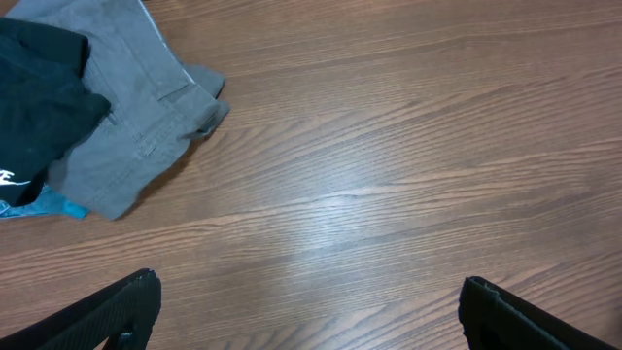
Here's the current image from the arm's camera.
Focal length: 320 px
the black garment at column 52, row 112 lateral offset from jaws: left by 10.7 inches
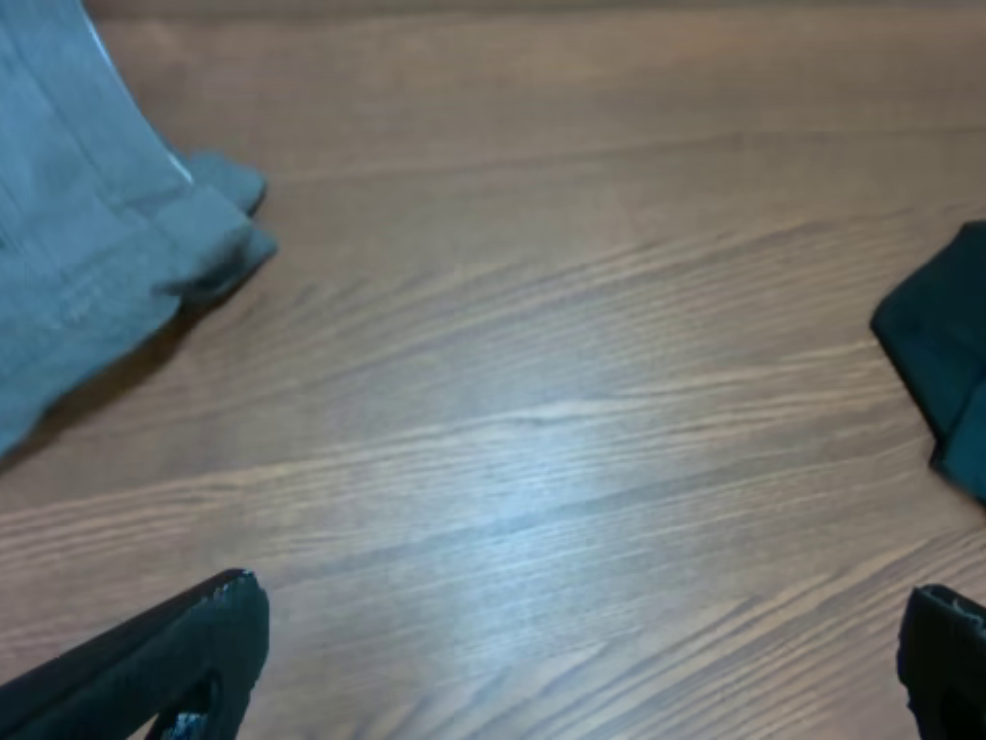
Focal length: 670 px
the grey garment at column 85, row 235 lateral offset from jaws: left by 10.9 inches
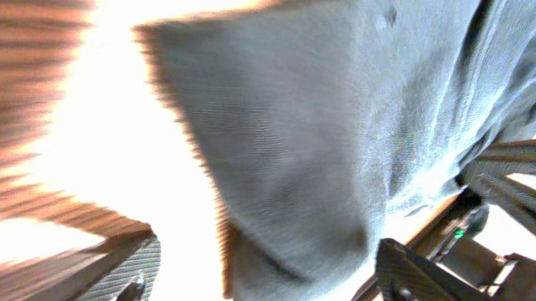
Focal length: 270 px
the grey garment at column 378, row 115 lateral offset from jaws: right by 2.0 inches
